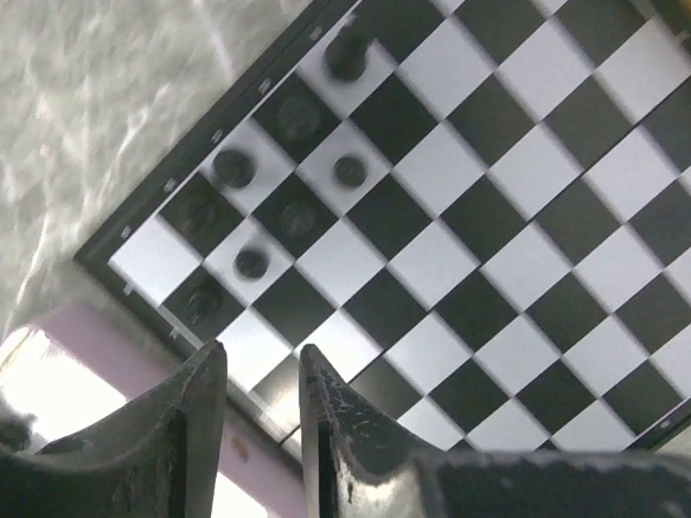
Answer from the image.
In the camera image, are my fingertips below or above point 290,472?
above
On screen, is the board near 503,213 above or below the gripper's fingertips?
above
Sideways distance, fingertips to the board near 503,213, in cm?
right: 11.0 cm
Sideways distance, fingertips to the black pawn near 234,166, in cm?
left: 1.7 cm
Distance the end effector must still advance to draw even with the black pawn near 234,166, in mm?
around 110 mm
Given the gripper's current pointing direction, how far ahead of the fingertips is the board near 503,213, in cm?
around 10.1 cm
